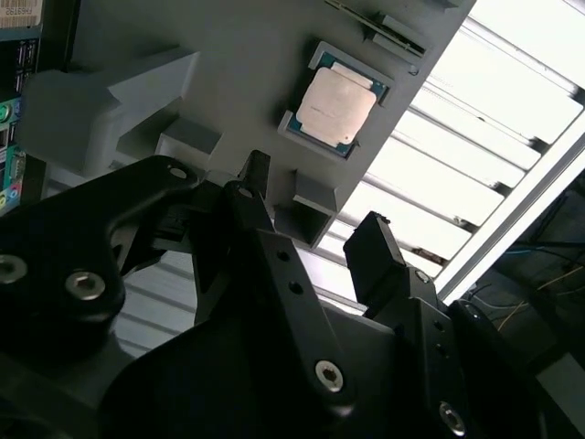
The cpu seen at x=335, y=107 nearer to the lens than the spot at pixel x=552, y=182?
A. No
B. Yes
B. Yes
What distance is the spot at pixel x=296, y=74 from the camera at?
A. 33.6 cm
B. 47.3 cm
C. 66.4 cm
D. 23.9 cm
D. 23.9 cm
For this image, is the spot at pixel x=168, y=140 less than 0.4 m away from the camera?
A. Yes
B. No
A. Yes
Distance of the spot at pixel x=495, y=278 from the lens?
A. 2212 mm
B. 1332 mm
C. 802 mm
B. 1332 mm
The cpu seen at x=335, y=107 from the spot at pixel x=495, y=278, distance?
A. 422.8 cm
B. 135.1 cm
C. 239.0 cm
B. 135.1 cm
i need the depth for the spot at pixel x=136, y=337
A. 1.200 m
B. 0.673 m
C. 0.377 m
C. 0.377 m
